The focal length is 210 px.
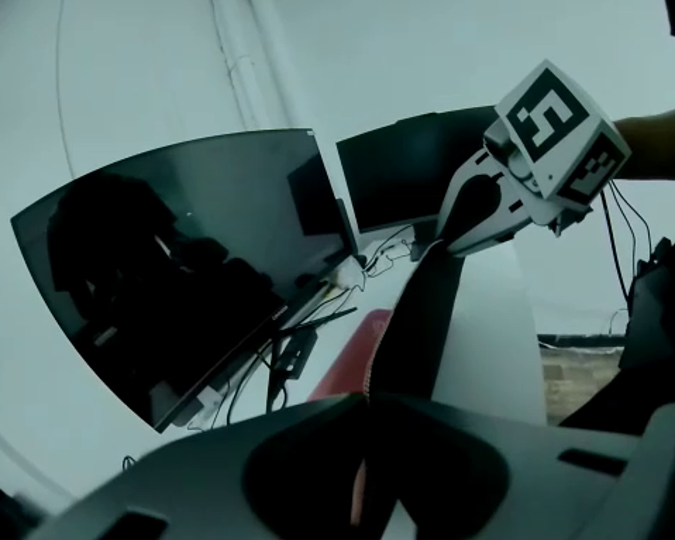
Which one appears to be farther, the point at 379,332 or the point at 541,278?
the point at 541,278

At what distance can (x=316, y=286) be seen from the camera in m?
0.68

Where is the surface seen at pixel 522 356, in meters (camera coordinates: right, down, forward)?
(0.300, 0.137, 0.253)

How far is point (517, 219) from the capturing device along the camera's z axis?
14.2 cm

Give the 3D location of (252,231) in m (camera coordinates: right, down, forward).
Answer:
(-0.164, -0.075, 0.406)

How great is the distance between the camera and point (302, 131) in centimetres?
50.5

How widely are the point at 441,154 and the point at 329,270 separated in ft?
1.61

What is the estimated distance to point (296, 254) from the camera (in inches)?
19.26

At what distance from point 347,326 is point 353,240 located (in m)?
0.43

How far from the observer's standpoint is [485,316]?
364 mm

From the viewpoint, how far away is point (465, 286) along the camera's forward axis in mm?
475

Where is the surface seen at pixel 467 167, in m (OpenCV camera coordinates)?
(0.132, -0.112, 0.190)

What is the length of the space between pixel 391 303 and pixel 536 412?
0.39 meters

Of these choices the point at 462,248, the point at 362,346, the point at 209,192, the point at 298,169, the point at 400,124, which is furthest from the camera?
the point at 400,124

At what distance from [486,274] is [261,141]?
630mm

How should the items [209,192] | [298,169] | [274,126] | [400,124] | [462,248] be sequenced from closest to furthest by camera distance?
[462,248] < [209,192] < [298,169] < [400,124] < [274,126]

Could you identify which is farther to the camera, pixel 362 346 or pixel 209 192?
pixel 362 346

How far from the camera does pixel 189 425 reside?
1.141ft

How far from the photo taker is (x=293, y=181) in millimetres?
487

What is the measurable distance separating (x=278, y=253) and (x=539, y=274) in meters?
1.08

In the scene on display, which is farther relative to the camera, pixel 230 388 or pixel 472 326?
pixel 230 388

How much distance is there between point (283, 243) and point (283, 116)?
0.63m

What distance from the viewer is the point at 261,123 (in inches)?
23.26
